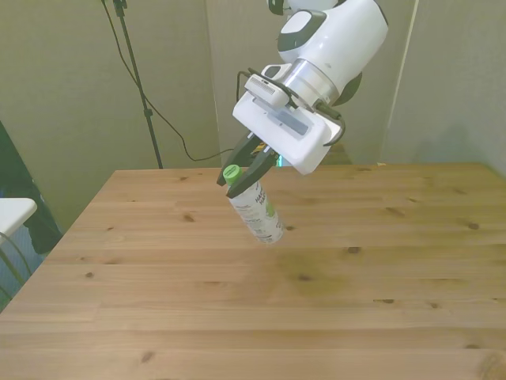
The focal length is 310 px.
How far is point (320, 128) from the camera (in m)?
0.41
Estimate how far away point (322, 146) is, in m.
0.42
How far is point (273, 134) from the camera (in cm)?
46.3
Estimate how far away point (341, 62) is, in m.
0.44
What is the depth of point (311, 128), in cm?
42.3
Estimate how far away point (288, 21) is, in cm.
52.3
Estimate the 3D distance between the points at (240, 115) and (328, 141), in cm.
17.9
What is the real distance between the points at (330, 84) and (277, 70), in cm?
9.4
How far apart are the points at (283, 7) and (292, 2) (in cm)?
17.9
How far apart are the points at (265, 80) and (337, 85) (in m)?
0.12
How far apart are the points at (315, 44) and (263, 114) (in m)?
0.12
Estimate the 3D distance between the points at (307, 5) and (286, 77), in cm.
28.7
